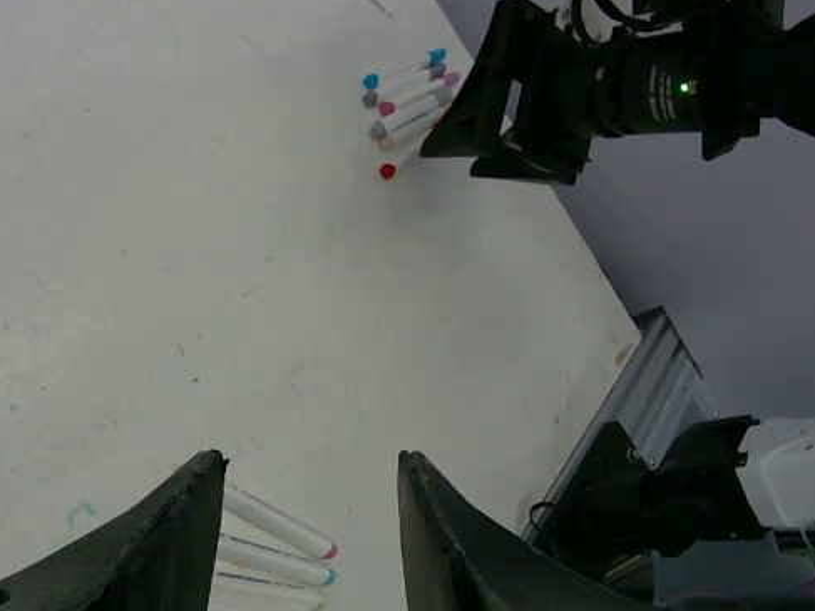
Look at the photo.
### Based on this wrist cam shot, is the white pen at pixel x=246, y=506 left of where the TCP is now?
Yes

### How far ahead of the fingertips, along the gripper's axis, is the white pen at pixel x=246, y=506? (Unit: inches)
The white pen at pixel x=246, y=506 is 4.1 inches ahead.

